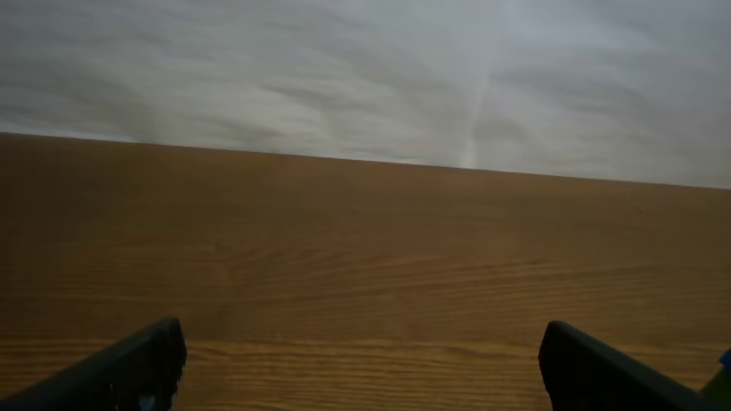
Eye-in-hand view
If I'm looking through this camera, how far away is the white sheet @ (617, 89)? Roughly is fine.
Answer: 0.61 metres
